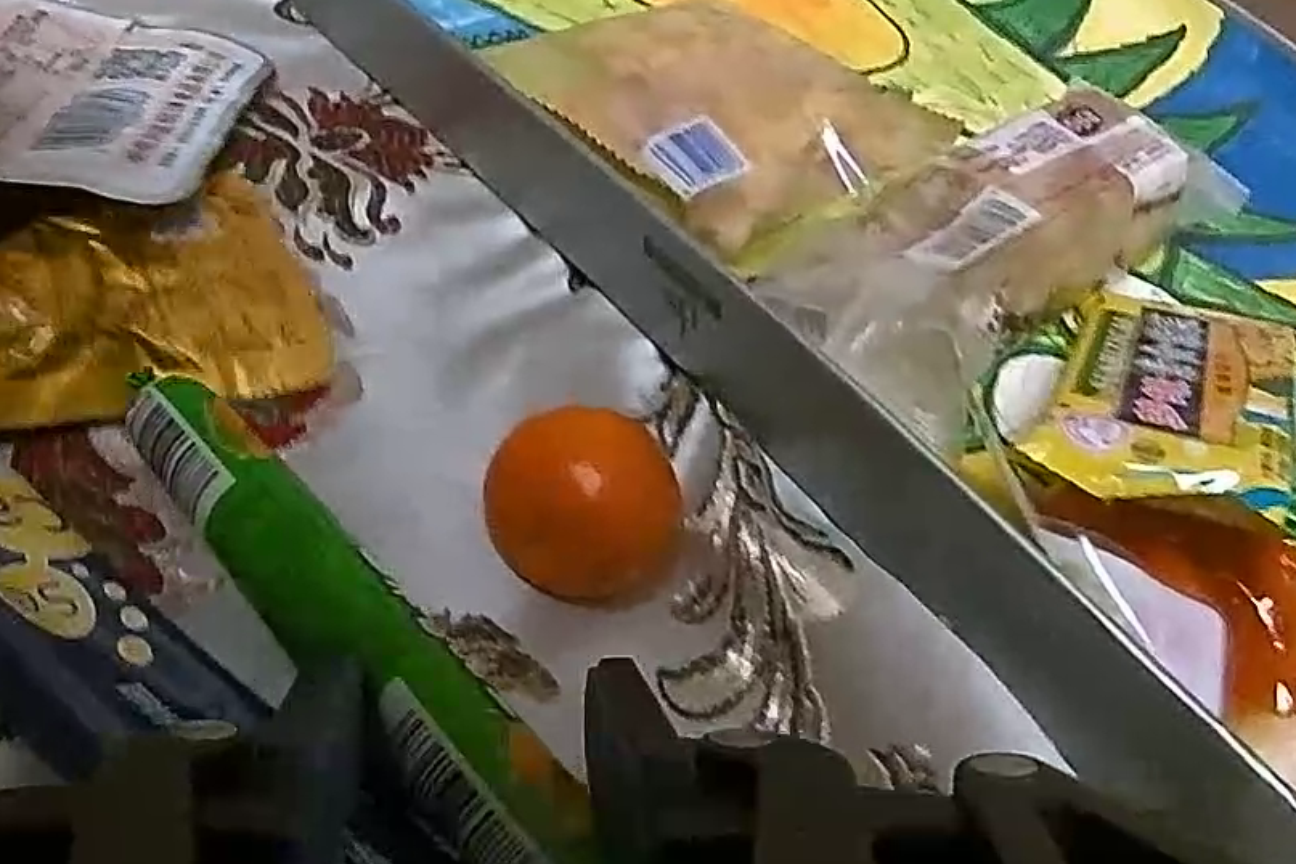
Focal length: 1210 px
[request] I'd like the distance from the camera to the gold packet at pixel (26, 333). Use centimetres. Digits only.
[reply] 21.0
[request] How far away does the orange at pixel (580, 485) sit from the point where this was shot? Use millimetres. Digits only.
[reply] 195
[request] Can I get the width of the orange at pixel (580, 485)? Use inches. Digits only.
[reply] 1.3
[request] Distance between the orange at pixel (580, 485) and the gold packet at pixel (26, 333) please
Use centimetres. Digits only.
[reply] 10.4
